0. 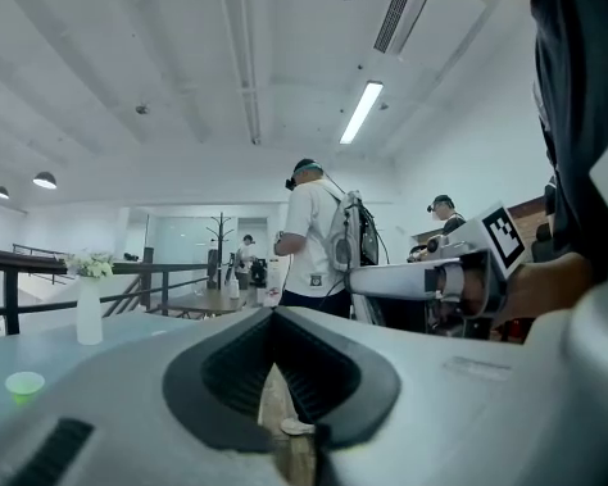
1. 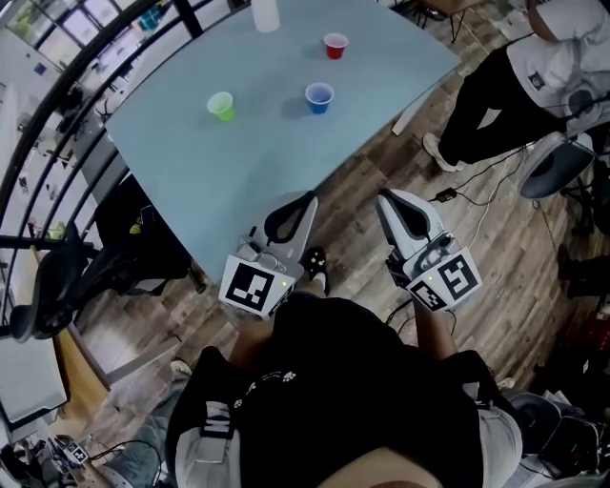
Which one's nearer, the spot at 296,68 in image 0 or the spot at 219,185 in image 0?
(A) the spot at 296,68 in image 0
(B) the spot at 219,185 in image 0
(A)
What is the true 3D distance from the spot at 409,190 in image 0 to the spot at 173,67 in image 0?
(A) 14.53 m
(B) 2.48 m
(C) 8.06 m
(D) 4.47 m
(D)
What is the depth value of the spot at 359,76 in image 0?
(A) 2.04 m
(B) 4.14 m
(A)
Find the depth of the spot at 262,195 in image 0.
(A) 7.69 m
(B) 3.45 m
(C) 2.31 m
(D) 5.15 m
(B)
